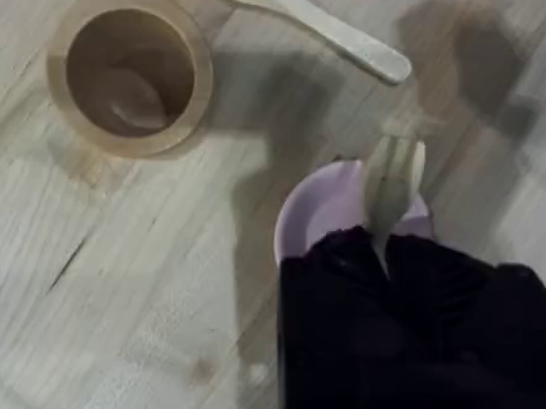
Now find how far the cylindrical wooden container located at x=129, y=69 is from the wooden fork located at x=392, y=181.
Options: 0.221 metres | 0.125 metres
0.125 metres
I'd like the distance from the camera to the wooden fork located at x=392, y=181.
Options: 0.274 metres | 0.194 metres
0.194 metres
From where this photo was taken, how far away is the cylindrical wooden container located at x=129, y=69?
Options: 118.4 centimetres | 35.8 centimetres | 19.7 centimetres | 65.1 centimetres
19.7 centimetres
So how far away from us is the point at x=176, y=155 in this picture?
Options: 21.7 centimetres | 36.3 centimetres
21.7 centimetres
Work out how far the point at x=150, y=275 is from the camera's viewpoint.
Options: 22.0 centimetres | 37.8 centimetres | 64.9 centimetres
22.0 centimetres
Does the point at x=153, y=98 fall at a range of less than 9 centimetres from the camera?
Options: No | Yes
No
